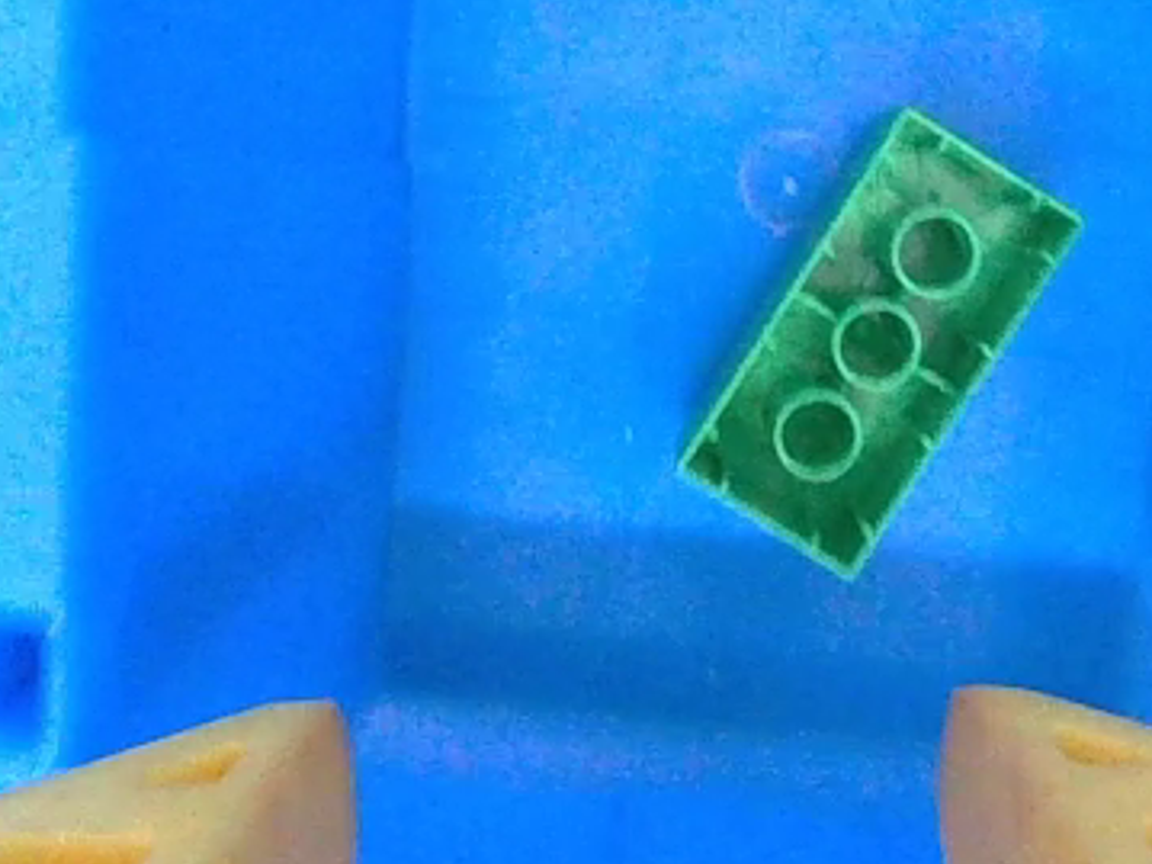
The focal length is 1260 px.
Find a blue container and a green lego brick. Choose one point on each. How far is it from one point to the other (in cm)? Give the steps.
Blue container: at (264, 8), depth ~ 14.1 cm
Green lego brick: at (941, 245), depth ~ 18.9 cm
Offset in the image plane ~ 9.2 cm
Depth offset = 18.9 - 14.1 = 4.8 cm
Total distance = sqrt(offset in the image plane**2 + depth offset**2) = sqrt(9.2**2 + 4.8**2) = 10.4 cm
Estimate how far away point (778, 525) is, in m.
0.18
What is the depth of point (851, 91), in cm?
20.5
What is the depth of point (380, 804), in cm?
18.6
